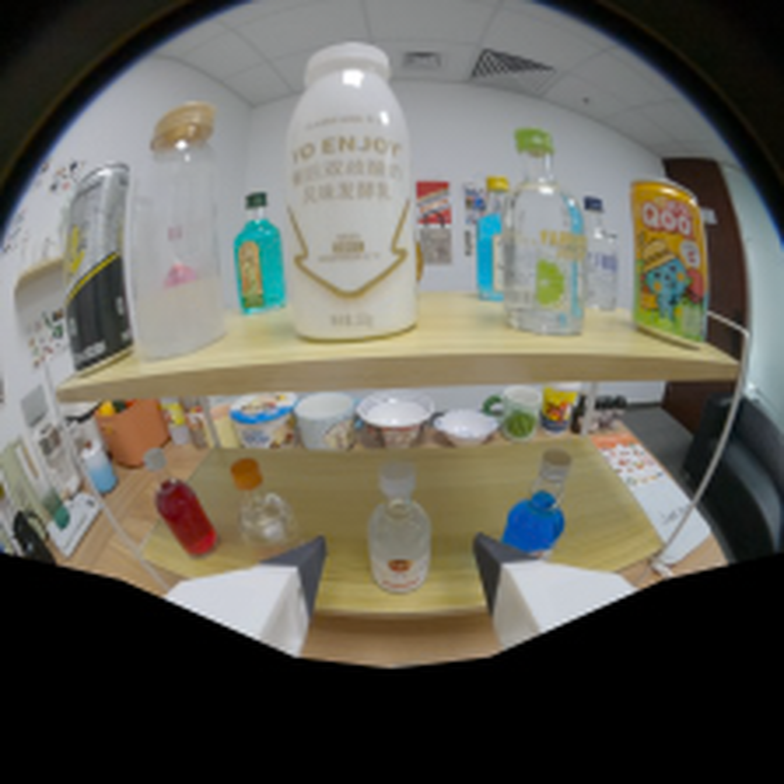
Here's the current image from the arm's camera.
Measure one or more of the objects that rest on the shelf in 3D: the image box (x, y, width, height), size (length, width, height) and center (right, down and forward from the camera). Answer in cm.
1. clear glass bottle: [368, 462, 62, 130], [3.7, 2.4, 9.9], [0.4, 8.9, 16.4] cm
2. clear glass bottle: [231, 458, 67, 88], [3.5, 1.9, 9.7], [-7.7, 9.1, 17.2] cm

